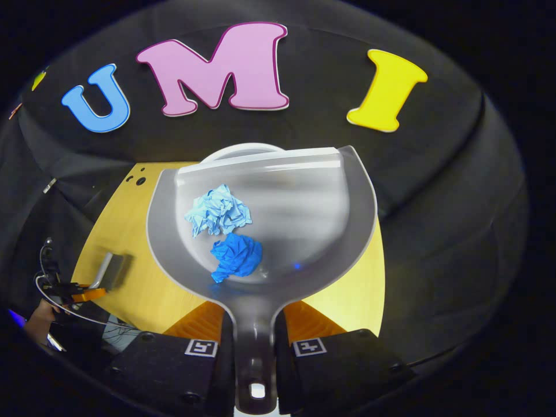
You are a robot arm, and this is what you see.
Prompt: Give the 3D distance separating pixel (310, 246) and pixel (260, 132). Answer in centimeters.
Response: 45.1 centimeters

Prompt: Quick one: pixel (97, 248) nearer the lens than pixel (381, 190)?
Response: Yes

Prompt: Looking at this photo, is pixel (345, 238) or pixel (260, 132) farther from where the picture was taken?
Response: Pixel (260, 132)

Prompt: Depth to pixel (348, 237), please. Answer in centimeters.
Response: 13.9 centimeters

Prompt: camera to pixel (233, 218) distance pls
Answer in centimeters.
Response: 16.3 centimeters

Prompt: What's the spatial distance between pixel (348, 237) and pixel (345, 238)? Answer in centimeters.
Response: 0.3 centimeters

